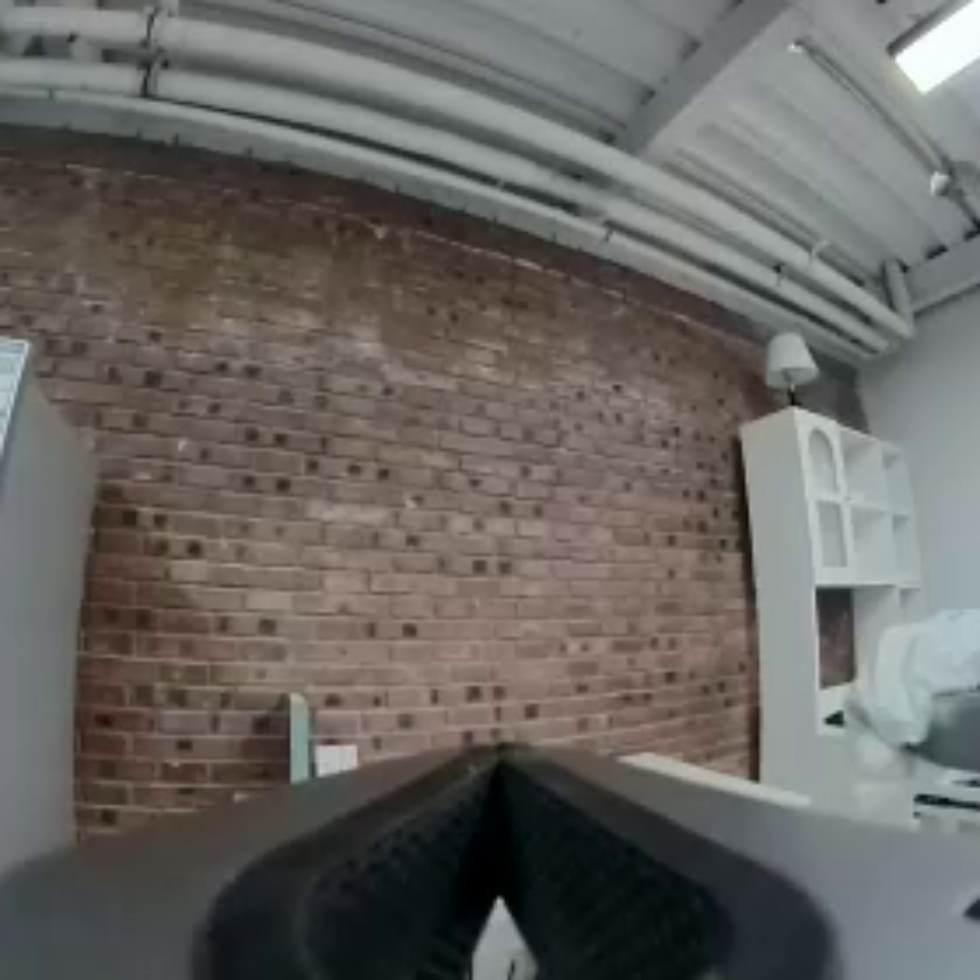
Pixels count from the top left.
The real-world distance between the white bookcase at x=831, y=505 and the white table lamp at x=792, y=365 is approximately 564 mm.
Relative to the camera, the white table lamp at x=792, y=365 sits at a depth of 1857 mm.
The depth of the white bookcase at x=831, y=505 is 1727 mm.
